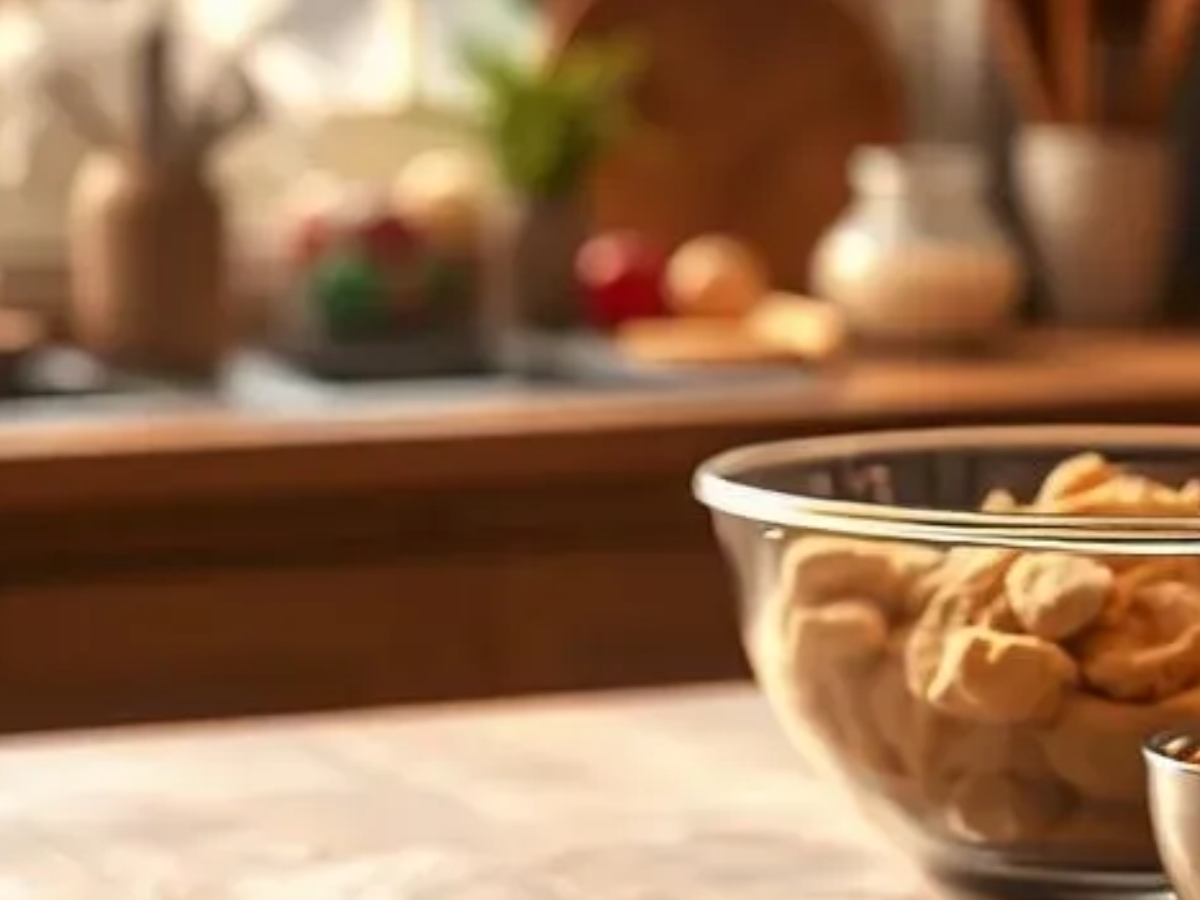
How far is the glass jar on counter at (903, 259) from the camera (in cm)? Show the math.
Endpoints: (810, 278), (1024, 278)
Actual size ≈ 17.6 cm
Apparent size = 1024 - 810 = 214 px
Focal length ≈ 3980 px
Depth = focal length * actual size / apparent size = 3980 * 17.6 / 214 = 327.3 cm
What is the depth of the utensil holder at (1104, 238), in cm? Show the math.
Endpoints: (1093, 126), (1093, 329)
Actual size ≈ 18.3 cm
Apparent size = 329 - 126 = 203 px
Depth = focal length * actual size / apparent size = 3980 * 18.3 / 203 = 358.8 cm
